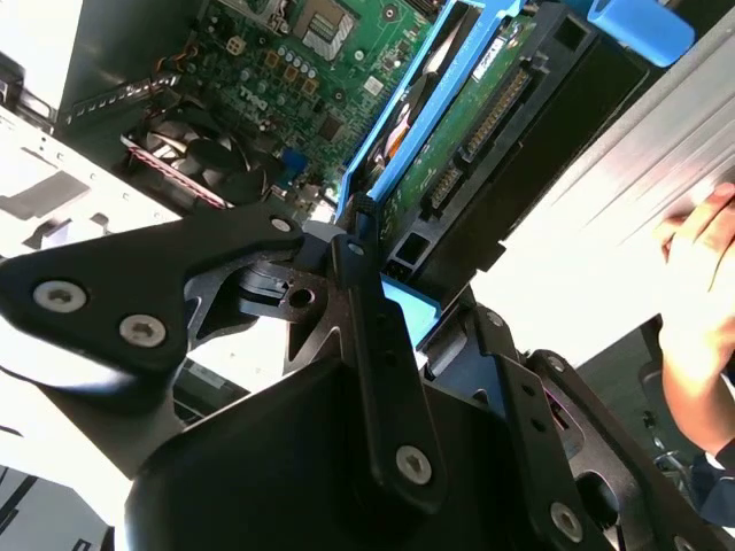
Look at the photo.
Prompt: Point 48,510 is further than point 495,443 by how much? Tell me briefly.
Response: Relative to point 495,443, point 48,510 is further back by 39.3 in.

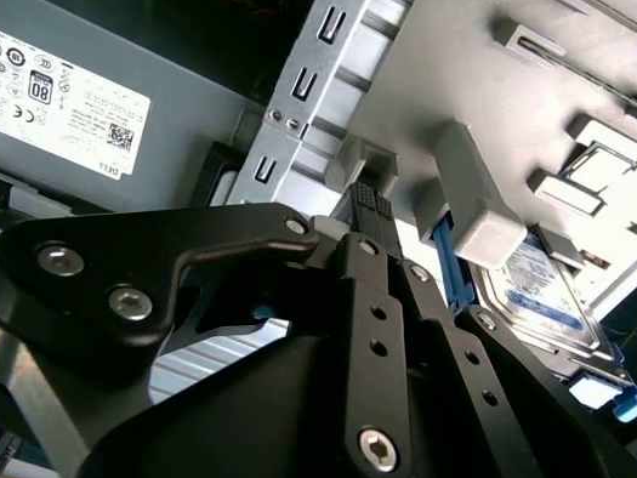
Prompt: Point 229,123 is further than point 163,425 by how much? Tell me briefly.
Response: Relative to point 163,425, point 229,123 is further back by 5.4 in.

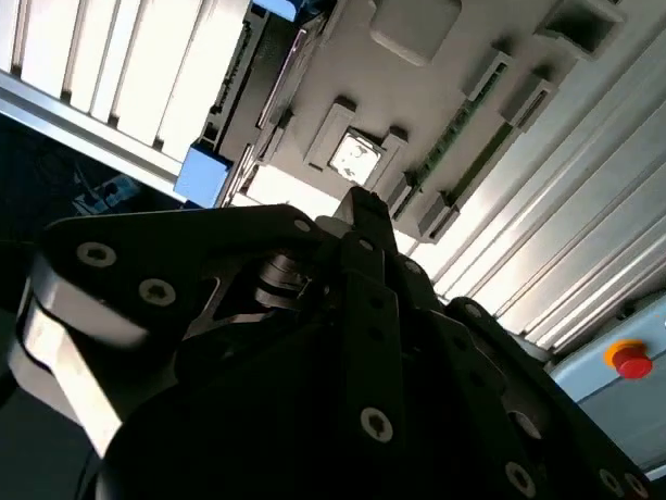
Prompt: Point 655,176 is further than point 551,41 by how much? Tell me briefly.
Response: Relative to point 551,41, point 655,176 is further back by 2.6 in.

